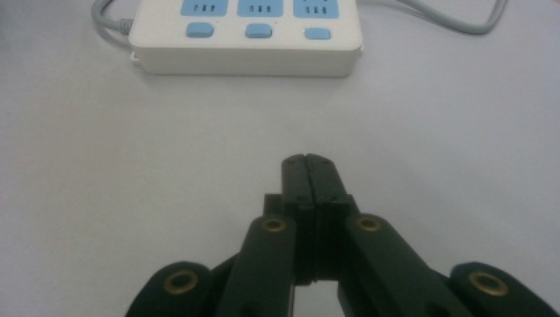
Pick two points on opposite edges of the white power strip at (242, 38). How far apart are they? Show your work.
Real size: about 16.4 cm
Edge pixels: (130, 38), (361, 38)
Size in the image = 361 - 130 = 231 px
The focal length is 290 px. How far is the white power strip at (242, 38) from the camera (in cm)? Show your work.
Depth = focal length * real size / size in the image = 290 * 16.4 / 231 = 20.6 cm
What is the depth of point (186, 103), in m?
0.211
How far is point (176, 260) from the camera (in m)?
0.162
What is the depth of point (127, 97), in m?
0.213
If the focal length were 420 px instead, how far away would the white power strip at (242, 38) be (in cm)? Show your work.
Depth = focal length * real size / size in the image = 420 * 16.4 / 231 = 29.8 cm
